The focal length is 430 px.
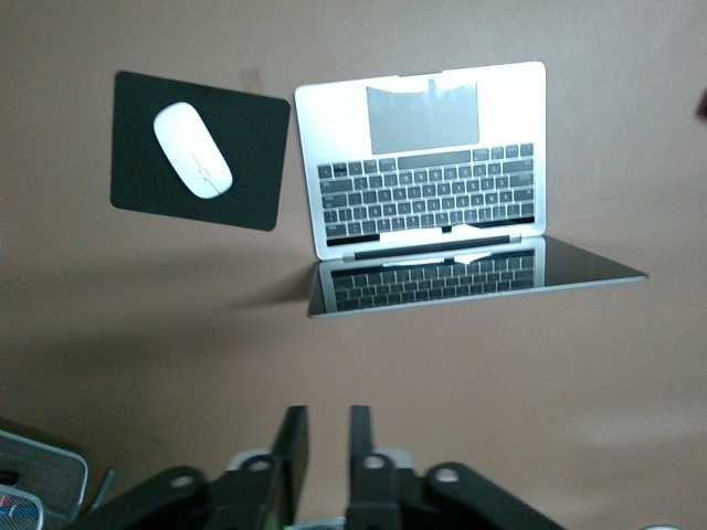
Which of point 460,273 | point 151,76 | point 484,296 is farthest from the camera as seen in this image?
point 151,76

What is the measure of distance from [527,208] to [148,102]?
0.485 meters

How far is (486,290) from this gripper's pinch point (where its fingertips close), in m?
0.276

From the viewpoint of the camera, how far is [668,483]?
0.678m

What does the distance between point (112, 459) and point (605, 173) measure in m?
0.790

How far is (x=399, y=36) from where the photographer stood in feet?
1.642

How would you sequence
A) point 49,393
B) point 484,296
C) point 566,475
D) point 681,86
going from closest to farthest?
point 484,296 → point 681,86 → point 49,393 → point 566,475

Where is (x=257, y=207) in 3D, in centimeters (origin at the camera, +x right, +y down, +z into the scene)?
(-12.5, -7.9, 53.9)

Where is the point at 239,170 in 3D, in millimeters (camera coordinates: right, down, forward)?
(-145, -122, 527)

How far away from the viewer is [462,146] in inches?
20.84

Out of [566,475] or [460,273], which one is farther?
[566,475]

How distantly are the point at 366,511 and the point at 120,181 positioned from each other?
54.5cm

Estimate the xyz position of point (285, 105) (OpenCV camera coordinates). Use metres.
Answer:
(-0.085, -0.197, 0.511)

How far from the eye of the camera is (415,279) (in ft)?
1.512

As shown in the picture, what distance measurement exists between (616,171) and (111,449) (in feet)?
2.609

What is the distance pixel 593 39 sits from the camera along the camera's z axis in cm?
51.2

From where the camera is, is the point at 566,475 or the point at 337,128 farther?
the point at 566,475

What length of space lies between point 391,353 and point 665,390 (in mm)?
421

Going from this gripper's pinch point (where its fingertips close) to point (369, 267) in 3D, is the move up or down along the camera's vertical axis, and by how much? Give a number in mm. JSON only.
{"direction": "up", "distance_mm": 65}

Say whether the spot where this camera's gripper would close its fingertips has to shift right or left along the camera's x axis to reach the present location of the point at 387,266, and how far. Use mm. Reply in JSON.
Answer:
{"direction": "right", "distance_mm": 47}

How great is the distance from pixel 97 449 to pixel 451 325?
53.5 centimetres

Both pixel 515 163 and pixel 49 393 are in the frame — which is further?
pixel 49 393

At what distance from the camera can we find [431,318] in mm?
588

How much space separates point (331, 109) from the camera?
51.0cm

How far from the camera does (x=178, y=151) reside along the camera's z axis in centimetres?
49.6

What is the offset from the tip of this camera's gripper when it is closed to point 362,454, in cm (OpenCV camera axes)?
(1.2, -0.9, -4.1)

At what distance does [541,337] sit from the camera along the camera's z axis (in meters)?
0.604
